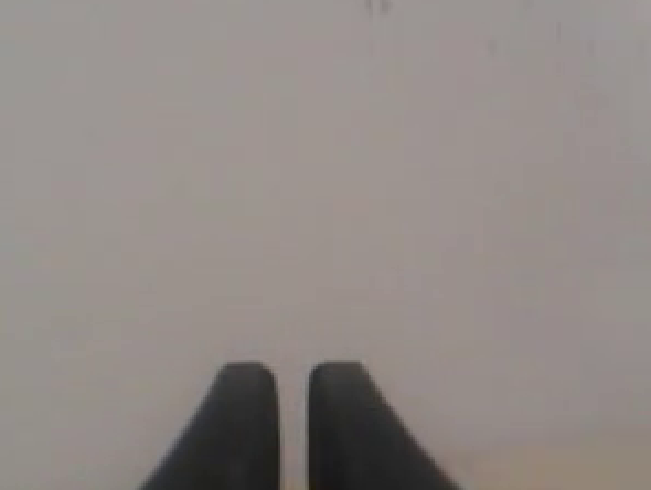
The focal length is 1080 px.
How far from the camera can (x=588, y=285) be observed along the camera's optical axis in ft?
2.148

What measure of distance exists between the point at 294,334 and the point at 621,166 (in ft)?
0.696

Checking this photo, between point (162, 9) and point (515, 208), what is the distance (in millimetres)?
231

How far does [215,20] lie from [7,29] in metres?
0.110

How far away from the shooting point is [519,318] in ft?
2.154

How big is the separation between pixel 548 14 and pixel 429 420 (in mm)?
253

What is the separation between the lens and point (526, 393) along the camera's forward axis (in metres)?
0.676

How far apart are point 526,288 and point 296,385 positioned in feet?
1.823

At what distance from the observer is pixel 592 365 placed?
2.212ft

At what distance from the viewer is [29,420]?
0.640 metres

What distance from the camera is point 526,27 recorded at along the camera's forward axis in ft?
1.958

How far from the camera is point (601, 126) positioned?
0.621m

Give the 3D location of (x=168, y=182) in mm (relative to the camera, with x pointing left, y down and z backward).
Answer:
(87, -35, -601)

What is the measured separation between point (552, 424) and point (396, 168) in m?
0.196

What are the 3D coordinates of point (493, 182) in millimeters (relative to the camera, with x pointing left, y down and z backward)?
(-96, -36, -625)

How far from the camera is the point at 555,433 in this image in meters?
0.690

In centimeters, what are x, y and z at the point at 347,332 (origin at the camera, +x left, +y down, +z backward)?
(-1.3, 5.1, -64.3)

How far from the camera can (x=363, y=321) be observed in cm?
64.2
